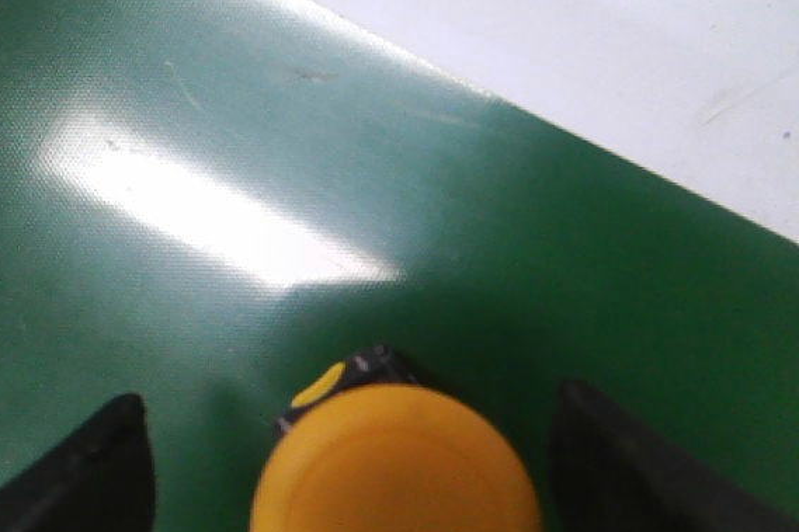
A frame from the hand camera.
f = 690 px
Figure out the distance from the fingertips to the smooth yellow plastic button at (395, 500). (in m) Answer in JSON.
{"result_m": 0.020}
